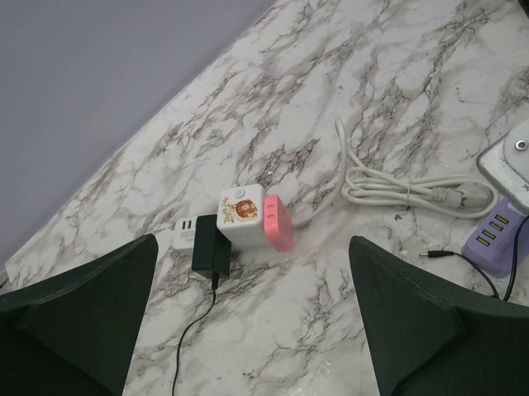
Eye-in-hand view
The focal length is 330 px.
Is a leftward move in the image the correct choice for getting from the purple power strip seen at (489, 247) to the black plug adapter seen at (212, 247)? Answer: yes
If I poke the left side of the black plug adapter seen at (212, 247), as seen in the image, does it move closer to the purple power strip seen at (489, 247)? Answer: yes
